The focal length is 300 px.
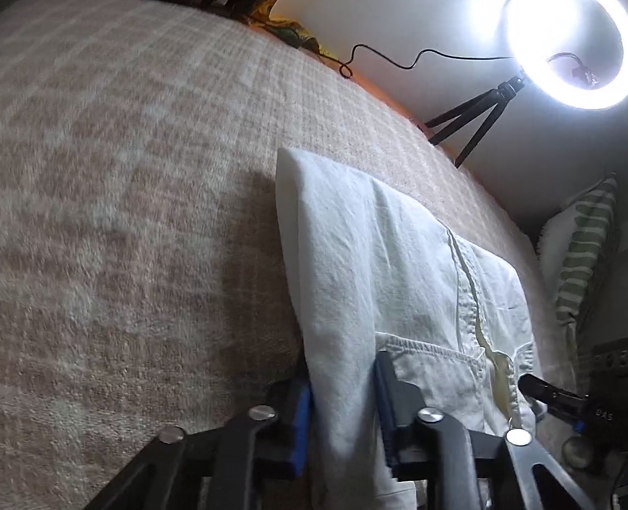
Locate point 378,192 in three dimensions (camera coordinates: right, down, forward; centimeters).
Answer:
(3.8, -3.8, 17.5)

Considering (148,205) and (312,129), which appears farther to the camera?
(312,129)

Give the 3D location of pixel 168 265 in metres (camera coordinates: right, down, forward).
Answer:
(-0.061, 0.003, 0.114)

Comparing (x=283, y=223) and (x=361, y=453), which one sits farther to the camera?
(x=283, y=223)

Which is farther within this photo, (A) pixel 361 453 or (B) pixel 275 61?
(B) pixel 275 61

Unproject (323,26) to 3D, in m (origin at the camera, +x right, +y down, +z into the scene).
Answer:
(0.005, -0.334, 0.343)

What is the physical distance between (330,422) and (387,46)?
48.4cm

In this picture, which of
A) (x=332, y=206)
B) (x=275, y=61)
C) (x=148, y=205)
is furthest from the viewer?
(x=275, y=61)

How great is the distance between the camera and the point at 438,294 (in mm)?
156

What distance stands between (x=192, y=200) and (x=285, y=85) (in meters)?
0.169

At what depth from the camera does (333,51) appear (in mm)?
380

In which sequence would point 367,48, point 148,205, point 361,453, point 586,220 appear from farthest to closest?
1. point 586,220
2. point 367,48
3. point 148,205
4. point 361,453

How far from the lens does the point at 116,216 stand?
0.352 feet

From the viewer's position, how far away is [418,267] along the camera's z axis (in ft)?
0.513

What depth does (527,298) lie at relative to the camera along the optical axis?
0.416m

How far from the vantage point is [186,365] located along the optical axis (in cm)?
10.1

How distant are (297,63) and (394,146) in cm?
14.7

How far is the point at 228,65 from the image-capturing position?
8.18 inches

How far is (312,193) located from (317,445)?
0.357 feet

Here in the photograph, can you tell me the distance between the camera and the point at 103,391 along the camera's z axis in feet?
0.249

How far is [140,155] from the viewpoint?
12.7cm

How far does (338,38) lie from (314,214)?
1.254ft

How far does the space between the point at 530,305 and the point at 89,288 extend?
569mm
